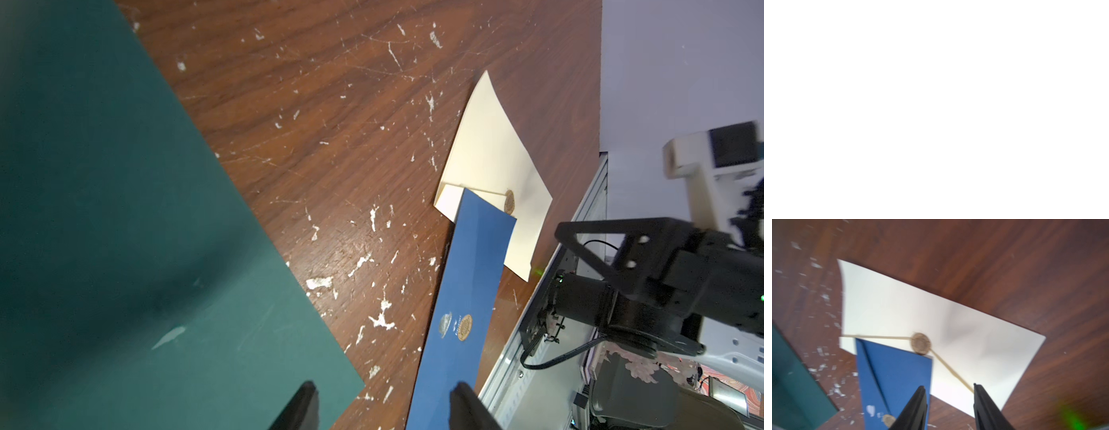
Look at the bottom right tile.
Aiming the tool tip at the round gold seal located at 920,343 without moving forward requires 3 cm to the left and 1 cm up.
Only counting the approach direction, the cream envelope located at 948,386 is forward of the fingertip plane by 3 cm.
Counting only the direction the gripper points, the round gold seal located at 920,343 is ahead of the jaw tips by 5 cm.
